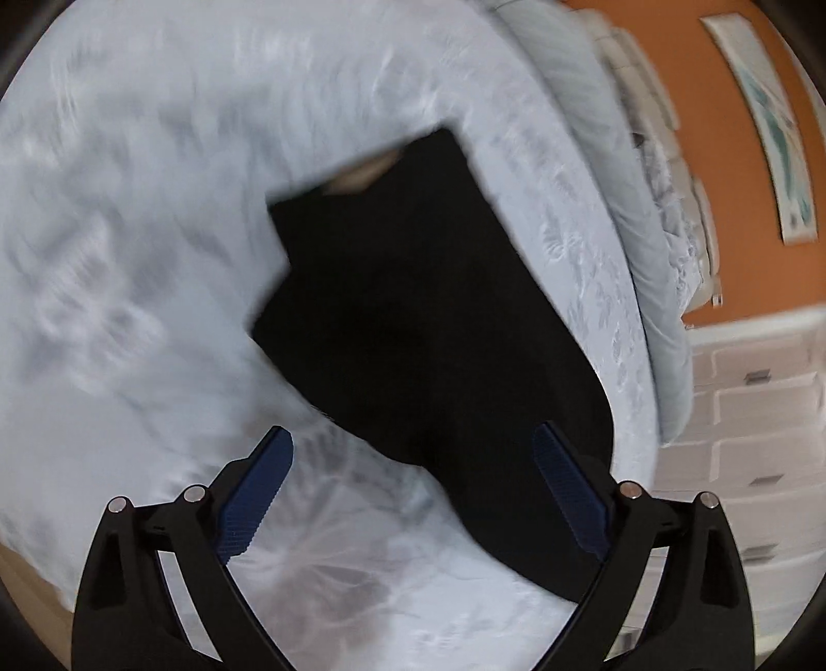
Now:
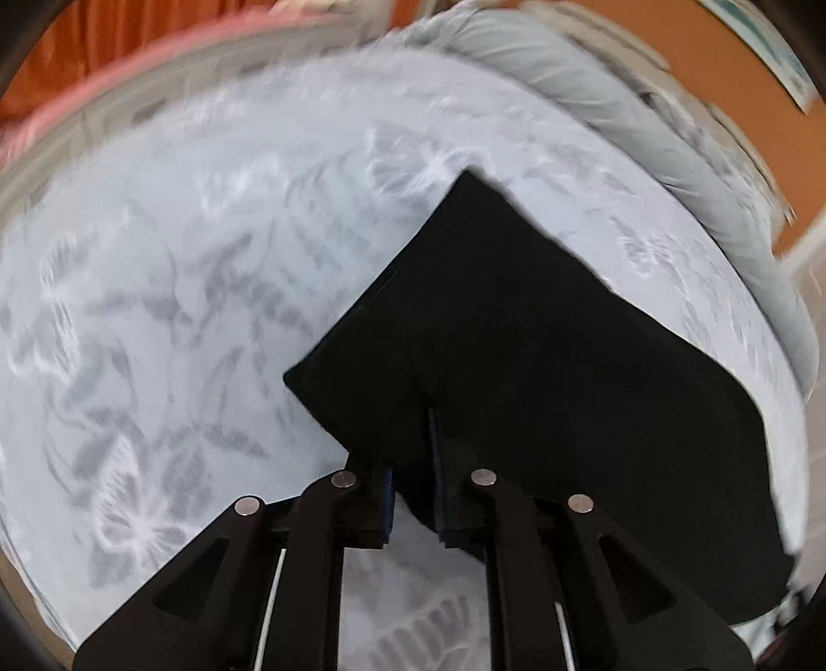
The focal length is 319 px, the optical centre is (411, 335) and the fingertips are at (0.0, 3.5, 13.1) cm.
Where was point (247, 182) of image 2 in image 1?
[277, 48]
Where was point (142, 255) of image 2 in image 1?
[168, 76]
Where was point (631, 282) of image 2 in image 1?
[537, 259]
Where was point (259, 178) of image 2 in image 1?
[289, 49]
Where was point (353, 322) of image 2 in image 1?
[329, 197]
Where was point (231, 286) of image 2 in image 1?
[241, 128]
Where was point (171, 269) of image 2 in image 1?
[193, 96]
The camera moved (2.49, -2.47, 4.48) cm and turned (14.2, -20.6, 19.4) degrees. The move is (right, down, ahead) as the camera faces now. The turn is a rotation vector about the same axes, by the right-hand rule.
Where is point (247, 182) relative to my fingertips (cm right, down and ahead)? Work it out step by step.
Match in image 1: (277, 48)
Lens distortion: too large to triangulate
Estimated depth ~ 18.3 cm
Right of the camera ~ -11.5 cm
Down from the camera ~ -10.7 cm
Offset = (right, down, depth) - fingertips = (-11.5, -10.7, 18.3) - (0.0, 3.5, 13.1) = (-11.5, -14.2, 5.2) cm
Would the fingertips close on that exact spot? no
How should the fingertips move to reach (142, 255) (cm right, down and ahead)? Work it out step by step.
Match in image 1: (168, 76)
Lens distortion: too large to triangulate
Estimated depth ~ 13.8 cm
Right of the camera ~ -16.4 cm
Down from the camera ~ -4.9 cm
Offset = (right, down, depth) - fingertips = (-16.4, -4.9, 13.8) - (0.0, 3.5, 13.1) = (-16.4, -8.4, 0.7) cm
Would the fingertips close on that exact spot? no
